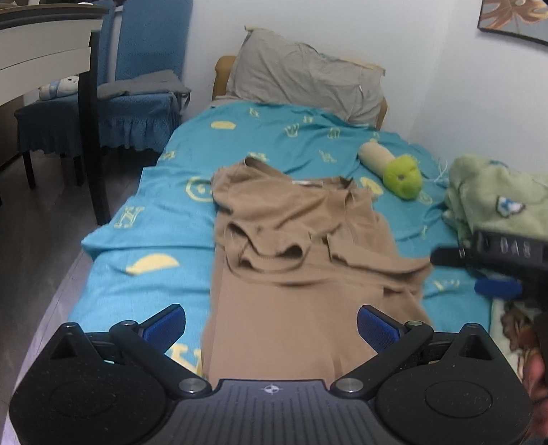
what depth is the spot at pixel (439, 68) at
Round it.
112cm

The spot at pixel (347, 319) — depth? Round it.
24cm

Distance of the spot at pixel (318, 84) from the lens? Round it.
106cm

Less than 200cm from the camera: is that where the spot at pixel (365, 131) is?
Yep

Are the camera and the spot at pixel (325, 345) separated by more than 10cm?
Yep

